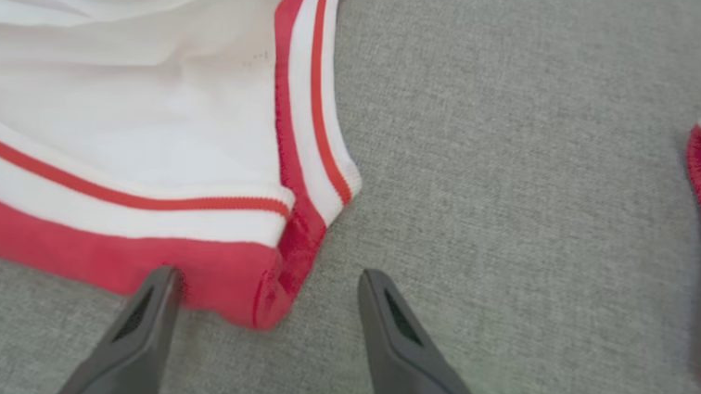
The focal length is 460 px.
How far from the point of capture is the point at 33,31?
5.21 inches

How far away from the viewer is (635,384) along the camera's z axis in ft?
0.458

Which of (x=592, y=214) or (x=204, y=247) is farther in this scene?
(x=592, y=214)

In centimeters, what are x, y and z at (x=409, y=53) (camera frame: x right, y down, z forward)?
(2.3, -5.8, 19.3)

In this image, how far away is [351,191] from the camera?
14.4 centimetres

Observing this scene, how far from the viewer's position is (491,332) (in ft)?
0.452

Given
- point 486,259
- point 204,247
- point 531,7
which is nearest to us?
point 204,247

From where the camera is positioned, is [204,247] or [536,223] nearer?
[204,247]

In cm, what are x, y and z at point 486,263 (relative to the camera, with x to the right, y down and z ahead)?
(4.1, 2.1, 14.8)

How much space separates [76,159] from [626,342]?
0.170 m

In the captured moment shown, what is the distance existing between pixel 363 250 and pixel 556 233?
64 millimetres

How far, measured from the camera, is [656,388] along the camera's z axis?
14.0 centimetres

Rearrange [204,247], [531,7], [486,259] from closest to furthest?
1. [204,247]
2. [486,259]
3. [531,7]

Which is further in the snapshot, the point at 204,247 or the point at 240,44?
the point at 240,44

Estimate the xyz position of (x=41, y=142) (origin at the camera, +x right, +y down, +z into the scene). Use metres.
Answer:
(-0.093, -0.017, 0.124)

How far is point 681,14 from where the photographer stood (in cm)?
23.7

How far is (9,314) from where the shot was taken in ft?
0.390

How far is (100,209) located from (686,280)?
0.587ft

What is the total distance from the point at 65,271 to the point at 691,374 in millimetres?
182

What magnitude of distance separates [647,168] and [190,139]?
0.160 meters

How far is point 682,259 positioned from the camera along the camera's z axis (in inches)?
6.39

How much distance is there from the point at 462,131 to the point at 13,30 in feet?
0.513

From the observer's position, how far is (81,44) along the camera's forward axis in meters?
0.136
